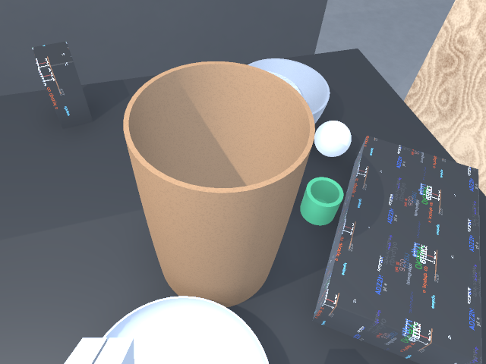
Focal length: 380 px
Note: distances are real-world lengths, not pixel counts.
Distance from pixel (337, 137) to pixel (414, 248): 14.0 centimeters
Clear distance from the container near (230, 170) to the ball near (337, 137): 11.1 centimeters
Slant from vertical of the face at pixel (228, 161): 1 deg
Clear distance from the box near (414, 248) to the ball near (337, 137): 1.2 centimeters
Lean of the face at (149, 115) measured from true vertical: 0 deg
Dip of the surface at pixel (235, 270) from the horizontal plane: 89 deg
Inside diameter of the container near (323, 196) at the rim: 2.7 centimeters
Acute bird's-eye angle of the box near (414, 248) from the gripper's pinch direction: 68 deg
